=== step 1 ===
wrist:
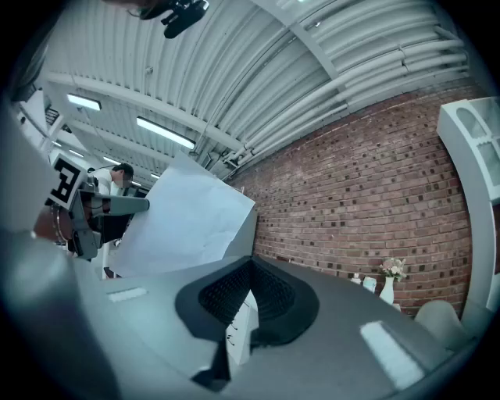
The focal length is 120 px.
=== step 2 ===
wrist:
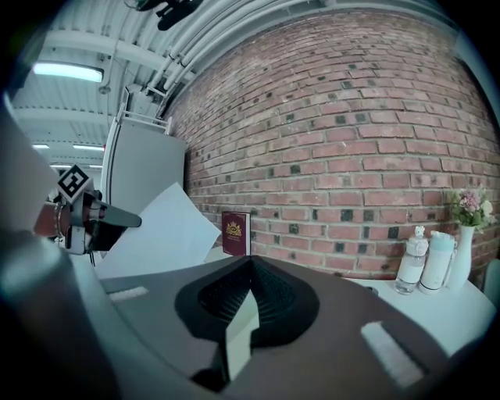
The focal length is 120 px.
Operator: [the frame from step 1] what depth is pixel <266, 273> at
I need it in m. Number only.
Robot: 0.080
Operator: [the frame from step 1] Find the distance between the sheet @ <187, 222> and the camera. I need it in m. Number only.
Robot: 0.193
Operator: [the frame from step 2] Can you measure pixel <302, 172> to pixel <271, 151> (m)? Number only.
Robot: 0.165
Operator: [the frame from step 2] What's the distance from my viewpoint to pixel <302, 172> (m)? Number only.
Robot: 0.415
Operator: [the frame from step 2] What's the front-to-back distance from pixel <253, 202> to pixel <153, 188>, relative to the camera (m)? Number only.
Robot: 0.088
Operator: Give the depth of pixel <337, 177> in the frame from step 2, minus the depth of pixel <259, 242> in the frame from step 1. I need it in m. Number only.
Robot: -1.177
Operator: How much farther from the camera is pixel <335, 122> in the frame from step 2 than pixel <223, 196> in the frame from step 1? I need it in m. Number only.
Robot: 0.111
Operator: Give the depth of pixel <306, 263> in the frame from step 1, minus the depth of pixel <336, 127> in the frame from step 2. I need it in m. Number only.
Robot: 0.607
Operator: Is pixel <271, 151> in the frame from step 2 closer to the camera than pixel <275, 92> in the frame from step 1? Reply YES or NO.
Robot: YES.
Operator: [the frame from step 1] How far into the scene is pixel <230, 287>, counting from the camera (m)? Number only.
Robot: 0.074
